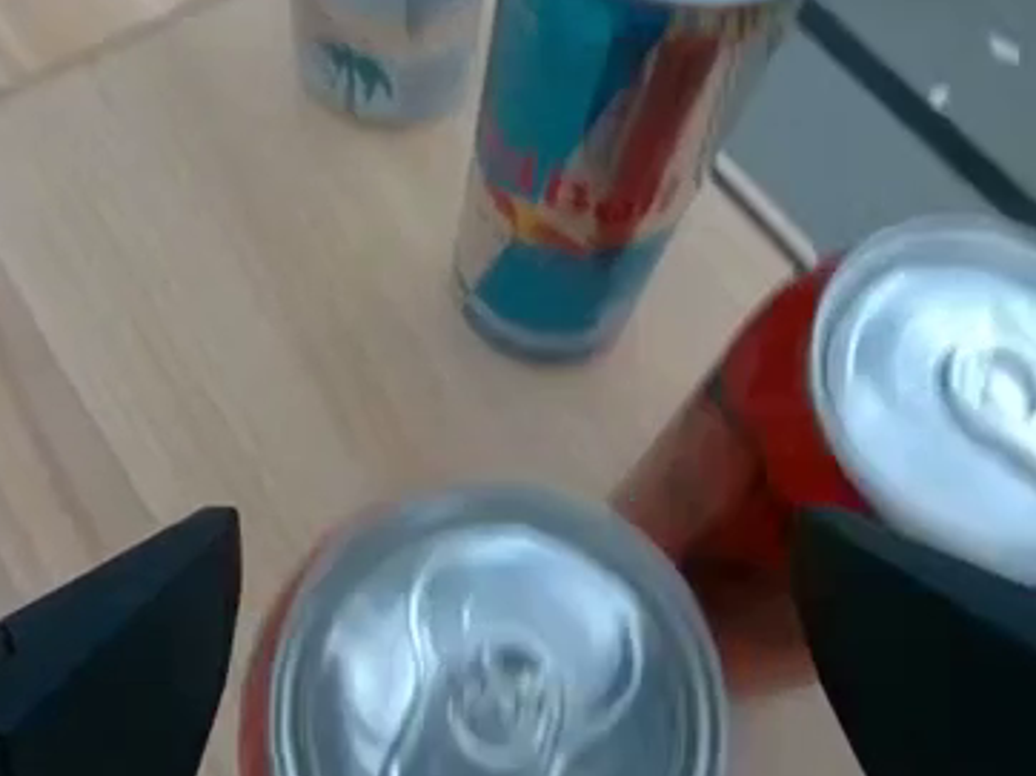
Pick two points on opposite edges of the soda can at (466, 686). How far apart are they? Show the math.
Actual span ≈ 5.7 cm
Edges: (246, 688), (722, 684)
Apparent span = √((722 - 246)² + (688 - 684)²) = 476 px
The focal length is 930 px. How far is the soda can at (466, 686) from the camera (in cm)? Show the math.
Depth = focal length · actual span / apparent span = 930 · 5.7 / 476 = 11.1 cm
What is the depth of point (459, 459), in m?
0.251
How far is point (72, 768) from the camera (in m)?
0.067
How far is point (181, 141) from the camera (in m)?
0.287
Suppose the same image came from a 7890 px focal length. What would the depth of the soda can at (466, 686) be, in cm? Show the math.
Depth = focal length · actual span / apparent span = 7890 · 5.7 / 476 = 94.5 cm
